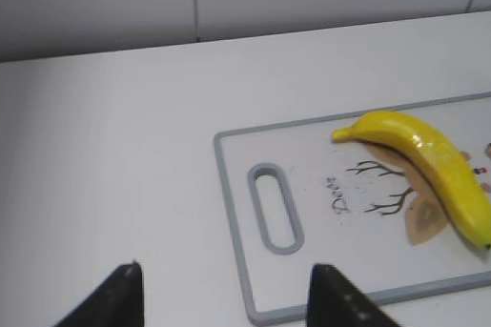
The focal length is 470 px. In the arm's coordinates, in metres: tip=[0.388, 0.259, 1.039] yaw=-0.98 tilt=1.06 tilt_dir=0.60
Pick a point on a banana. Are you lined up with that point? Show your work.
Banana: pixel (401, 132)
Where the gripper would land if it went straight down: below the picture
Error right in the picture: about 0.181 m
Error up in the picture: about 0.294 m
Picture right, in the arm's axes = (cos(yaw), sin(yaw)) = (cos(-0.98), sin(-0.98)) = (0.557, -0.830)
Picture up, in the arm's axes = (-sin(yaw), cos(yaw)) = (0.830, 0.557)
Move = error right * picture right + error up * picture up = 0.181 * (0.557, -0.830) + 0.294 * (0.830, 0.557) = (0.345, 0.014) m
New position = tip + move = (0.388, 0.259) + (0.345, 0.014) = (0.733, 0.273) m
Distance to move = sqrt(0.345^2 + 0.014^2) = 0.345 m
Lined up (within 0.02 m)? 0.345 >= 0.02, so no
